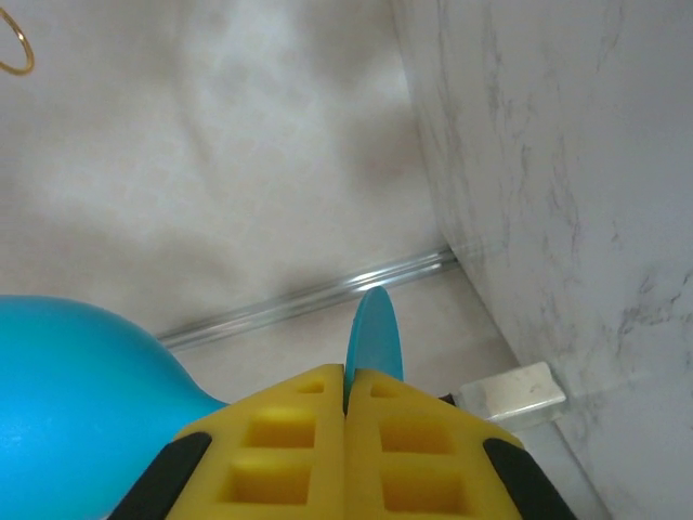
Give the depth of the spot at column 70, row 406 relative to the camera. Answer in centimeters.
Roughly 11.6 cm

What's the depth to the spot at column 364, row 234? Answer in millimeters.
Roughly 769 mm

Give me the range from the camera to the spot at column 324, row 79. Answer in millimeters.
Roughly 614 mm

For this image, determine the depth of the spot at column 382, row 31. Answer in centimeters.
Roughly 58.9 cm

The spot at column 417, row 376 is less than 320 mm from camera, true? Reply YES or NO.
NO

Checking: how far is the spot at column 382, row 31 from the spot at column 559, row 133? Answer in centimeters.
Roughly 43.1 cm

